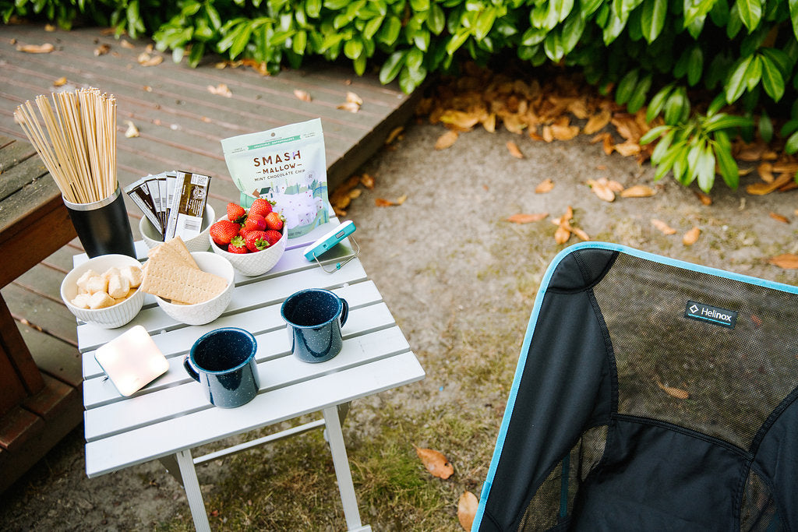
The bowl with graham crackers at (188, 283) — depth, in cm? 122.8 cm.
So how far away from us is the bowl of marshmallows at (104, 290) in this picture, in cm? 123.2 cm.
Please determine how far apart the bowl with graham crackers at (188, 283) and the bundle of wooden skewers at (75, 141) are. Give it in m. 0.255 m.
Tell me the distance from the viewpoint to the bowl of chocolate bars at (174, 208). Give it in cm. 133.0 cm.
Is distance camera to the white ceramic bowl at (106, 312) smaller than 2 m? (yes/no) Yes.
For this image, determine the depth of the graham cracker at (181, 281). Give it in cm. 122.4 cm.
